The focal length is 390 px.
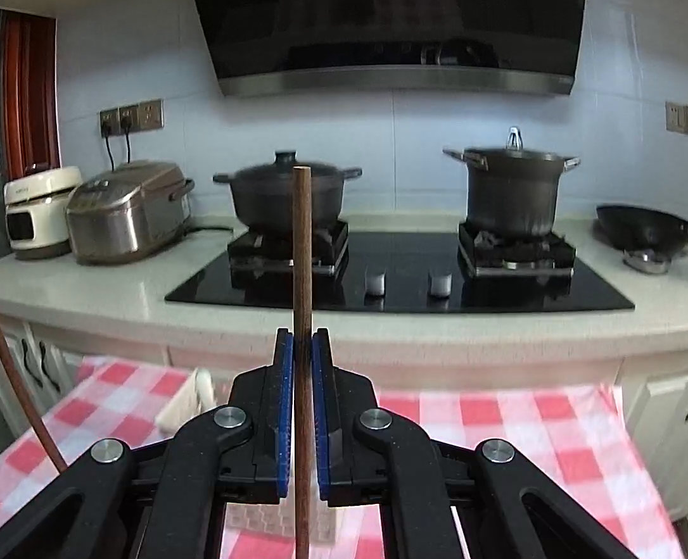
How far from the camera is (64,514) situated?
4.8 cm

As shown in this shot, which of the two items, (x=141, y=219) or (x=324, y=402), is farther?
(x=141, y=219)

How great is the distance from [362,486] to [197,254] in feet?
2.809

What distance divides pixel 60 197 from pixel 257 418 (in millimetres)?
1076

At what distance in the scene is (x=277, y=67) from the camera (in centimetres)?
82.0

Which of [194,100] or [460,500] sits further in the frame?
[194,100]

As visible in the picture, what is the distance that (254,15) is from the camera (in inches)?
28.04

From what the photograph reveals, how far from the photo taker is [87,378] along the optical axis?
0.544 metres

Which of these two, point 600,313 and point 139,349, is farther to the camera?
point 139,349

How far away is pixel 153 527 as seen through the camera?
0.048m

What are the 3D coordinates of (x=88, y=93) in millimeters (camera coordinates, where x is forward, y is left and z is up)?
(998, 852, 619)

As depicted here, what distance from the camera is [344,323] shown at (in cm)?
54.7

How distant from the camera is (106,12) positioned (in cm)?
88.4

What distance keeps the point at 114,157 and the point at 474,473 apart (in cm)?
133.0

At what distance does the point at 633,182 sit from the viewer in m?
0.917

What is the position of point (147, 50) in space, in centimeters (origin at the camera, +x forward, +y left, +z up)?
(93.4, 59.0, 69.6)

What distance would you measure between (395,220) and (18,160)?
129.7 centimetres

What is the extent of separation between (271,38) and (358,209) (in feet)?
1.658

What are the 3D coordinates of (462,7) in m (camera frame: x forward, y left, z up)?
(0.669, -0.277, 0.575)

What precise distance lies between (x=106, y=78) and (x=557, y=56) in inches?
52.06

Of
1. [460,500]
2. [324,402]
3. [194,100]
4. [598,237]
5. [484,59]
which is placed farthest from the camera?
[194,100]

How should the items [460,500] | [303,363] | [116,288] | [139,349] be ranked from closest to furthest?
[460,500] < [303,363] < [139,349] < [116,288]

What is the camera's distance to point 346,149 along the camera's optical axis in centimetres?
99.8
